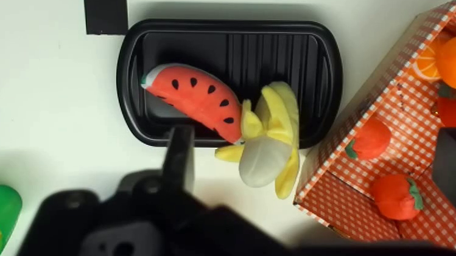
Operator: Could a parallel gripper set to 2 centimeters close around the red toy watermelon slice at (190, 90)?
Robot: No
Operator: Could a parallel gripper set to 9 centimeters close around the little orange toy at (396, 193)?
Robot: Yes
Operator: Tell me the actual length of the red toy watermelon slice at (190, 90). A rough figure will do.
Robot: 11 centimeters
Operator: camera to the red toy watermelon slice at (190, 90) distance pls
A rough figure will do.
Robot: 49 centimeters
